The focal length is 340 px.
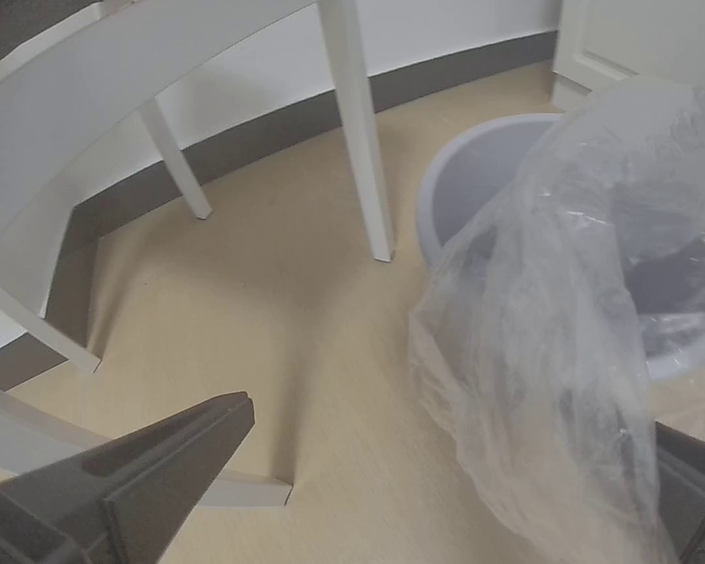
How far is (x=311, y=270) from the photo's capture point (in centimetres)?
50.2

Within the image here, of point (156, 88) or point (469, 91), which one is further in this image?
point (469, 91)

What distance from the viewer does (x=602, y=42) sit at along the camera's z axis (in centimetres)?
41.5

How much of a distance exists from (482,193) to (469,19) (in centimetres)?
64.2

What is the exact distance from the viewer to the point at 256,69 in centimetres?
55.4

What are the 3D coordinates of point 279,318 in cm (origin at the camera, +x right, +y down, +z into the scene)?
(-10.1, 5.1, 46.8)

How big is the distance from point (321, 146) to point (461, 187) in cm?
49.8

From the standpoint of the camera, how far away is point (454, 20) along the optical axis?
604mm

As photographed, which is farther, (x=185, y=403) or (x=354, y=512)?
(x=185, y=403)

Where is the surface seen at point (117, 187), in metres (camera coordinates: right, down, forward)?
(-0.481, -0.172, 0.602)

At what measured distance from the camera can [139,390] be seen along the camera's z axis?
446 millimetres

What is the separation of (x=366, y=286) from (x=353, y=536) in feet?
0.988

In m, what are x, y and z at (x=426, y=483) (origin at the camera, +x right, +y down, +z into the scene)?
(0.070, 0.211, 0.322)

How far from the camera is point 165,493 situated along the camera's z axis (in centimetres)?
6.5

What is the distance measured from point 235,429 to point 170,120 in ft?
2.149

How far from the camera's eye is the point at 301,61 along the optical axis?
1.878 feet

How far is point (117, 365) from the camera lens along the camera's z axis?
47.5 centimetres

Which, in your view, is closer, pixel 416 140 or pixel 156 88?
pixel 156 88

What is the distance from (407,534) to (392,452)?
0.283 feet

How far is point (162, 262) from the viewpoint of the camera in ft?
1.889

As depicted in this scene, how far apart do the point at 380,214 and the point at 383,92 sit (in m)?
0.450

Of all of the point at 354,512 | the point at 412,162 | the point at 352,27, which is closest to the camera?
the point at 352,27

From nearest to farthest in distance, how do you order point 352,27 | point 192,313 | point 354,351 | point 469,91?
point 352,27 < point 354,351 < point 192,313 < point 469,91
